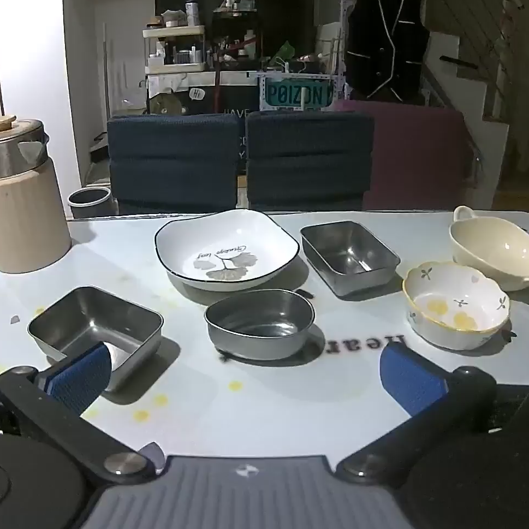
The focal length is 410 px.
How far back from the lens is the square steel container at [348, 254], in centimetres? 60.8 cm.
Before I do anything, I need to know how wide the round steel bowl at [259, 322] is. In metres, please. 0.110 m.
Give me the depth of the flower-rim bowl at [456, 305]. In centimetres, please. 48.6 cm.
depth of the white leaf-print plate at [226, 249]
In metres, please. 0.616 m.
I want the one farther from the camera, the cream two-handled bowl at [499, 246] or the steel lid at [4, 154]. The cream two-handled bowl.
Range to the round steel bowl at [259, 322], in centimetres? 46.2 cm.
